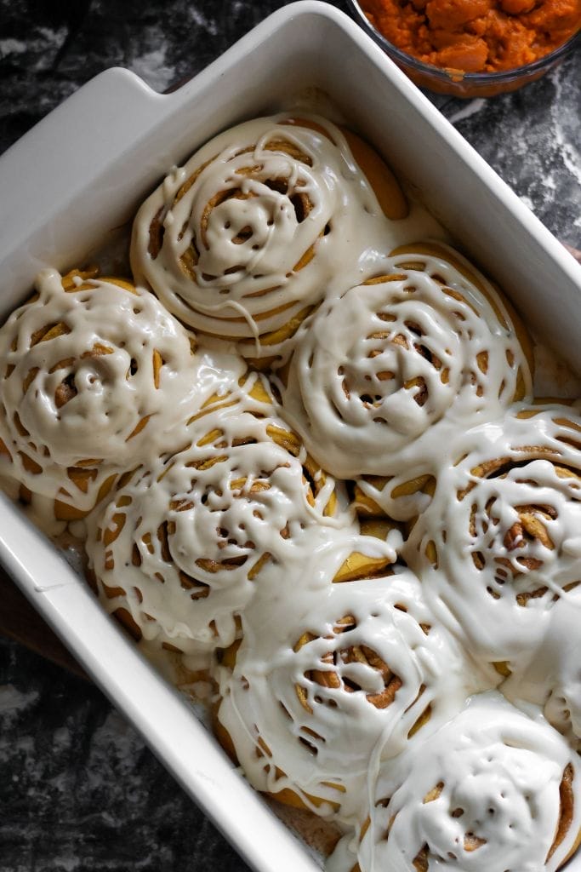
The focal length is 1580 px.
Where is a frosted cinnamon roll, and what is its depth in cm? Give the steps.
Location: (337, 684)
Endpoints: (259, 788), (412, 576)
Size in pixels = sqrt((412 - 259)^2 + (788 - 576)^2) = 261 px
True size ≈ 10.0 cm
Distance from the camera = focal length * true size / size in pixels = 1580 * 10.0 / 261 = 60.5 cm
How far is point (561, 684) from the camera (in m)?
0.60
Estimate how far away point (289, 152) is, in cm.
62.9
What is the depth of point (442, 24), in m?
0.72
